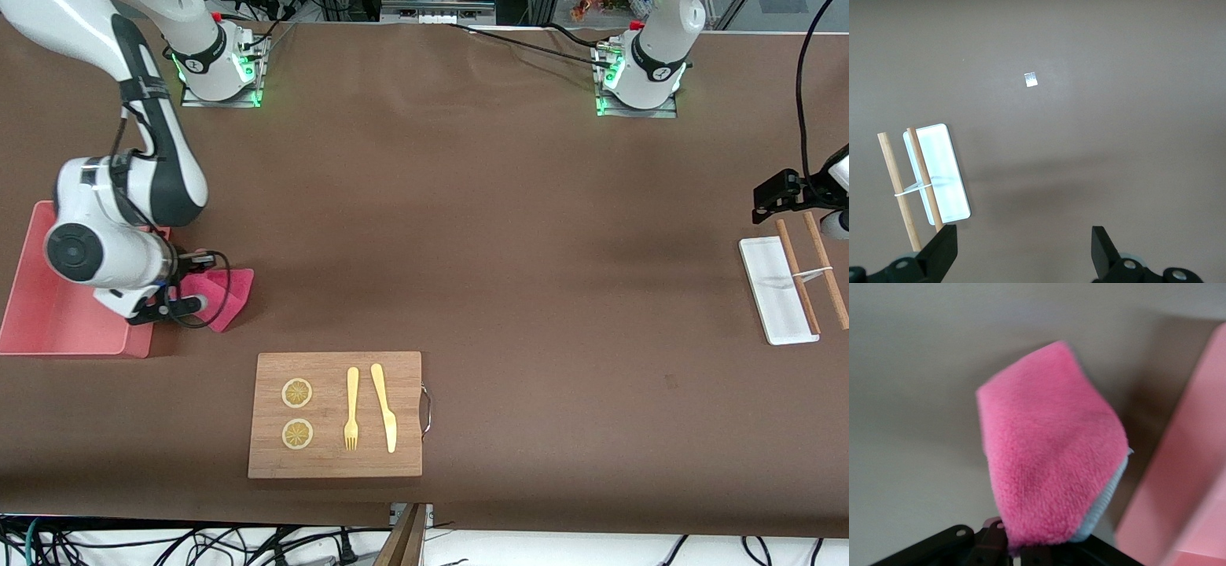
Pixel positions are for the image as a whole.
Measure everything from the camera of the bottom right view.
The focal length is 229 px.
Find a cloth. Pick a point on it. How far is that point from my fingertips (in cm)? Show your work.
Where the fingertips would meet: at (1023, 508), depth ≈ 16.4 cm
Cloth: at (1050, 448), depth ≈ 13.5 cm
Forward = object depth - fingertip depth = 13.5 - 16.4 = -2.9 cm
Right of the fingertips ≈ 1.7 cm
Down from the fingertips ≈ -4.6 cm
Total distance = √(forward² + right² + down²) = √((-2.9)² + 1.7² + (-4.6)²) = 5.7 cm
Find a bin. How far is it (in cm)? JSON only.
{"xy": [1197, 472], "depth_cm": 19.7}
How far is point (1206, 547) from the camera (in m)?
0.33
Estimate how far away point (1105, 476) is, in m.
0.12
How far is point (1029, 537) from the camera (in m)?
0.10
